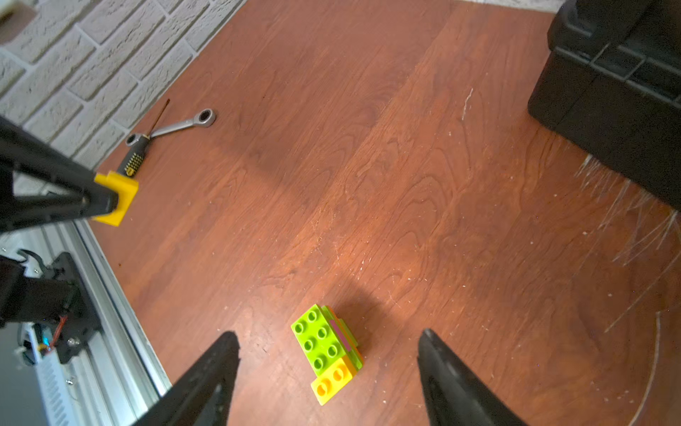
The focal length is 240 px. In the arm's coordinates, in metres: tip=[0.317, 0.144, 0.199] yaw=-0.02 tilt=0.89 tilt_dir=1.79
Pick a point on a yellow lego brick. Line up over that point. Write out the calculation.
Yellow lego brick: at (341, 371)
Going straight down, the gripper lands at: (379, 326)
Error right in the picture ≈ -0.024 m
Error up in the picture ≈ -0.028 m
Picture right, in the arm's axes = (cos(yaw), sin(yaw)) = (cos(-0.02), sin(-0.02)) = (1.000, -0.020)
Picture up, in the arm's axes = (-sin(yaw), cos(yaw)) = (0.020, 1.000)
Move = error right × picture right + error up × picture up = -0.024 × (1.000, -0.020) + (-0.028) × (0.020, 1.000) = (-0.025, -0.028) m
New position = tip + move = (0.317, 0.144) + (-0.025, -0.028) = (0.292, 0.116) m
Distance to move = √((-0.025)² + (-0.028)²) = 0.038 m
Lined up before moving (within 0.02 m)? 0.038 ≥ 0.02, so no
